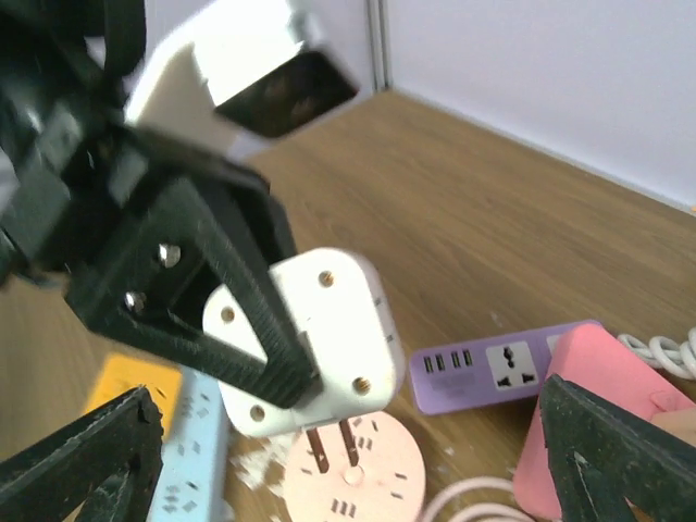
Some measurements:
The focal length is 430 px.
Q1. The spot at pixel (401, 235) — depth (centimeters)? A rough figure will do.
A1. about 50 cm

Q2. What's the distance from my viewpoint to the spot at pixel (176, 140) (centimeters)? A rough figure will do.
A2. about 15 cm

Q3. Determine whether the spot at pixel (512, 41) is located at a distance greater than 110 cm from the camera.
A3. no

Q4. Distance of the spot at pixel (476, 79) from camera < 46 cm?
A4. no

Q5. Seen from the camera, which is farther off, the spot at pixel (393, 452) or the spot at pixel (293, 397)?
A5. the spot at pixel (393, 452)

Q6. In this picture, how far from the camera is the spot at pixel (596, 116) (centimeters)? A rough figure will do.
A6. about 52 cm

